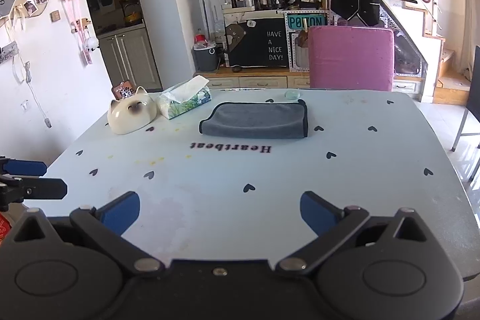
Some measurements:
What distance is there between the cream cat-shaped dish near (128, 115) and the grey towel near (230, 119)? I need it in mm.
328 mm.
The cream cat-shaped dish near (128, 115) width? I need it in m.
0.112 m.
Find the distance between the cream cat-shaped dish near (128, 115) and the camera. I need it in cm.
76.4 cm.
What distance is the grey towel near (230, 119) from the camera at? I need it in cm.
74.0 cm.
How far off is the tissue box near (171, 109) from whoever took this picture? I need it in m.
0.797 m.
